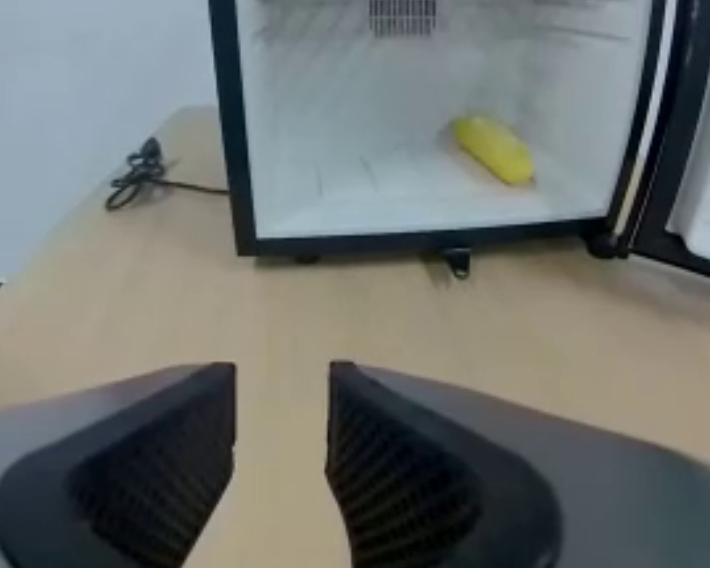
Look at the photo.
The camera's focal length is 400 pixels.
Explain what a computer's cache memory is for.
Cache memory keeps frequently used data close to the processor so it can be accessed faster.
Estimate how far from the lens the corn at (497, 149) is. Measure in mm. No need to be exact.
441
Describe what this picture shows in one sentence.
A robot gripper faces an open mini fridge on a light wooden table, with a yellow, corn-like object inside and a black power cord lying to the left.
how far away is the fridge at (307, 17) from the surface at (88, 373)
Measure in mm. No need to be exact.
446
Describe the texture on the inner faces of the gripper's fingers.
A ridged, grid-like texture
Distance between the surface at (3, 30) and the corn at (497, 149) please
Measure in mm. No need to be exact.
1269
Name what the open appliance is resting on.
A light wooden table
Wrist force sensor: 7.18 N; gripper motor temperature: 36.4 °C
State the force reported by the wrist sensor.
The wrist force sensor reads 7.18 N.
